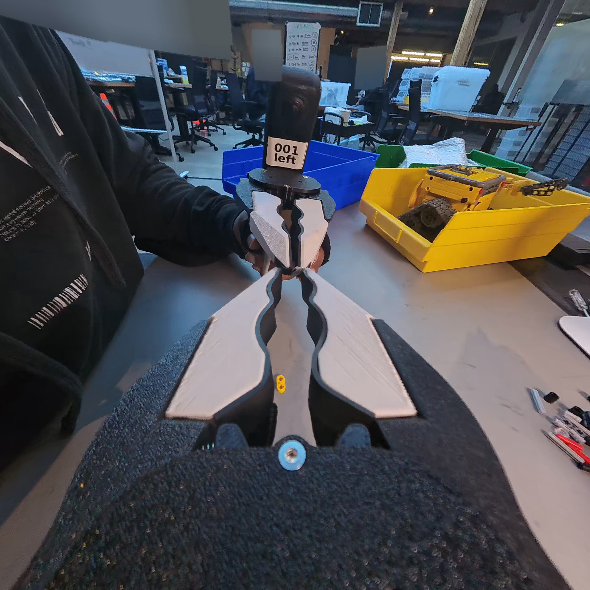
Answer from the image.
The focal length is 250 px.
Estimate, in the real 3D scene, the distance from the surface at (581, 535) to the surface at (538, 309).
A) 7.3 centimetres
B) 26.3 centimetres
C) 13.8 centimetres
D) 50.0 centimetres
B
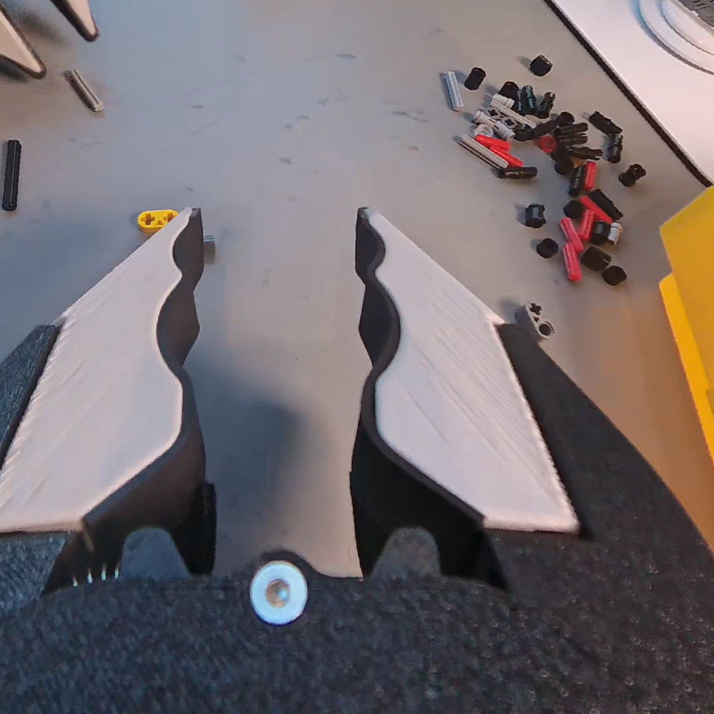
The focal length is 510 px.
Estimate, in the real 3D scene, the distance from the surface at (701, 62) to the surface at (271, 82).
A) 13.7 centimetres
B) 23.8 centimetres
B
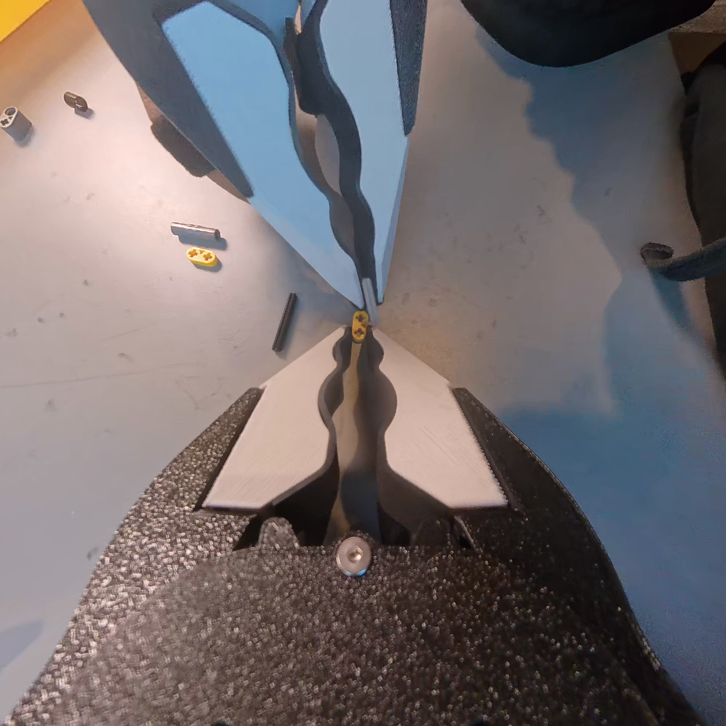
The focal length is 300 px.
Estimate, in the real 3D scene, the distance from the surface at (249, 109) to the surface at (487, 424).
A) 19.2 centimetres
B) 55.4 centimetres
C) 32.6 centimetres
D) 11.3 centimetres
D
